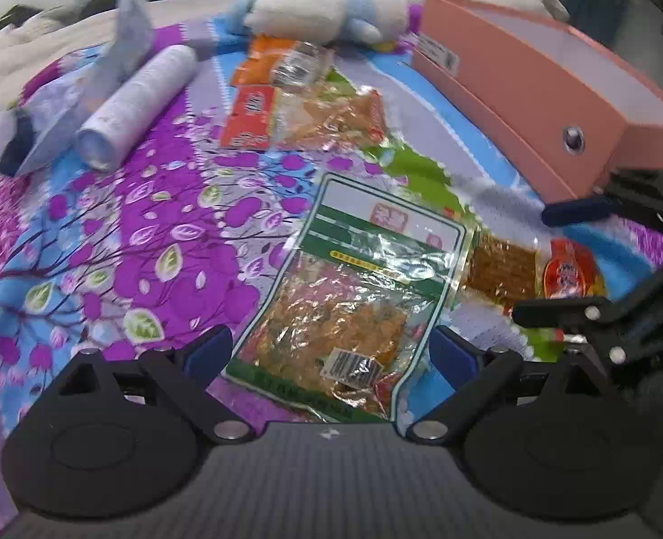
> Let me know the depth of pixel (206, 242). Round it.
Roughly 21 centimetres.
> What is the direct line distance between pixel (234, 181) and pixel (229, 253)? Round it.
Roughly 7 centimetres.
> Does pixel (406, 51) appear closer to the camera than pixel (583, 215) in this picture?
No.
> How far apart are pixel (583, 215) and pixel (406, 51) in real space, point to point? Round it.
Roughly 38 centimetres.
> please estimate depth for pixel (451, 287)
Round it.
Roughly 19 centimetres.
> How far is pixel (232, 141) from where the picture was taken? Round it.
Roughly 28 centimetres.
